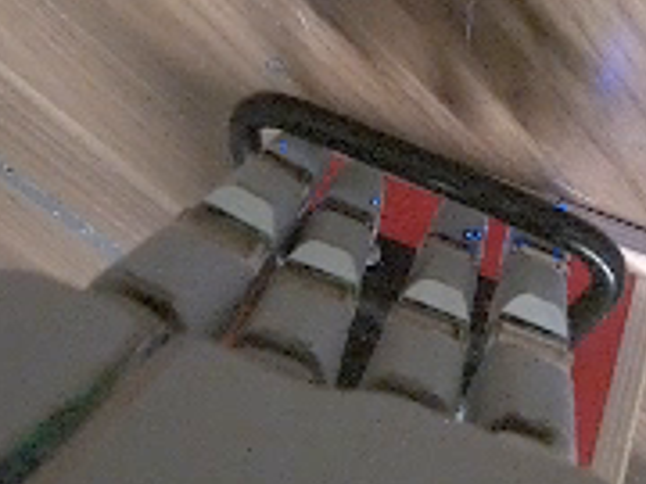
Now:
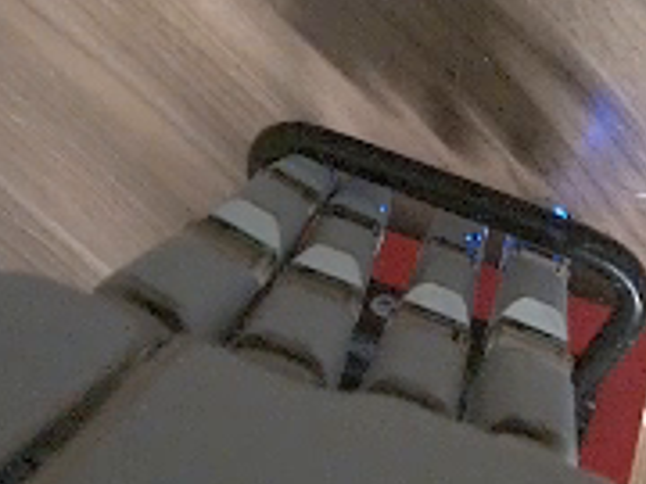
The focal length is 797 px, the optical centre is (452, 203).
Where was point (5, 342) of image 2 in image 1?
on the gripper
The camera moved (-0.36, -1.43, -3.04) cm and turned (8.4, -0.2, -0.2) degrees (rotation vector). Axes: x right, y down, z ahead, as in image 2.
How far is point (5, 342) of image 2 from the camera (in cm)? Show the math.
Same point in image 1: it moves with the camera, so can't triangulate
Depth ≈ 6.7 cm
